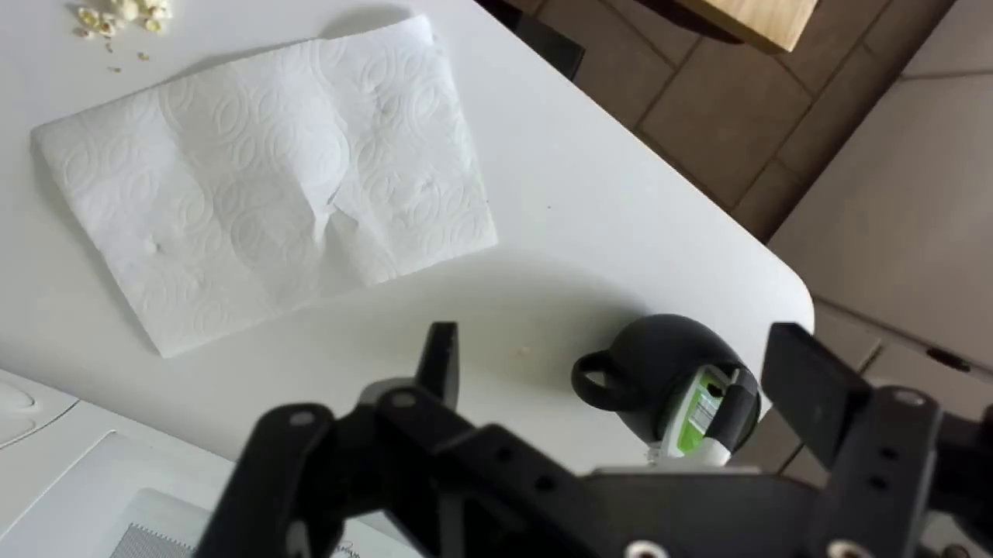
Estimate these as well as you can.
the paper towel located at 264,194 overall length	27.5 cm
the paper towel located at 264,194 physical width	17.8 cm
viewer distance to the brush located at 694,418	41.0 cm
